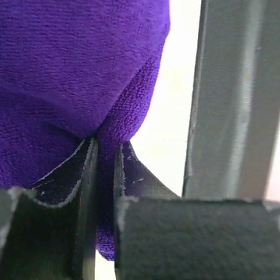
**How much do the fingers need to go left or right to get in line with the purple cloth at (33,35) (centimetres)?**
2.2 centimetres to the left.

